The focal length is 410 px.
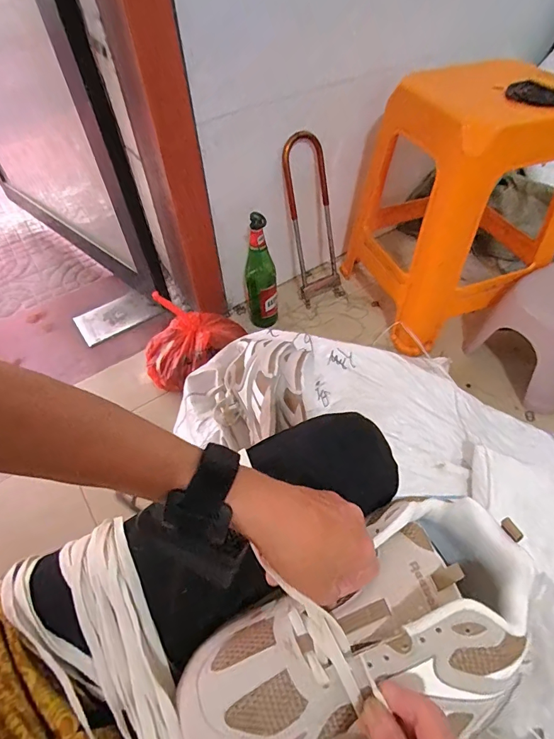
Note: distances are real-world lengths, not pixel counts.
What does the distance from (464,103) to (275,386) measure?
601mm

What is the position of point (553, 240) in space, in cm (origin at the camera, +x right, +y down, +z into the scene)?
(56.7, -26.4, 83.7)

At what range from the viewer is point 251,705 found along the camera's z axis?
25.8 centimetres

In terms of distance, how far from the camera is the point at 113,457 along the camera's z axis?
206 millimetres

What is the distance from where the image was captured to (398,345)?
0.935 meters

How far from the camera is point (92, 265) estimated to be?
1171mm

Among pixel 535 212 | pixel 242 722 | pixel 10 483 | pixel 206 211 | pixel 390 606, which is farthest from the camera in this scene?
pixel 535 212

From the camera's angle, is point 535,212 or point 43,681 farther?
point 535,212

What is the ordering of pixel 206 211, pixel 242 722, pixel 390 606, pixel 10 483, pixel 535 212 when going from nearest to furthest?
pixel 242 722
pixel 390 606
pixel 10 483
pixel 206 211
pixel 535 212

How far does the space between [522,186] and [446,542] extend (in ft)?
3.510

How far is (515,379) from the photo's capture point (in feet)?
2.814

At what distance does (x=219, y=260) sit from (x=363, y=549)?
87.9cm

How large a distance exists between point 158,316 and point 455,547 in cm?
81.7

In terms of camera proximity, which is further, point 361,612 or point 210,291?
point 210,291

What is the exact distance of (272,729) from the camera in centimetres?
25.5

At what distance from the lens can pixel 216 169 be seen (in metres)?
0.853

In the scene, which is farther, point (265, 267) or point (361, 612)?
point (265, 267)

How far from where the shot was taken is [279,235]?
1013 mm

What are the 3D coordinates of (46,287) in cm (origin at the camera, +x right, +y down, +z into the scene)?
(-62.3, -22.2, 110.4)

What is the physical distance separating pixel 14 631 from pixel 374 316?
894mm

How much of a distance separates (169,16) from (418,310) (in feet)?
2.364

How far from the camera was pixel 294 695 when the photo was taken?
26.3 centimetres

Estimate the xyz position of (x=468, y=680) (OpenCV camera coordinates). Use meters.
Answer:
(0.123, 0.200, 0.263)
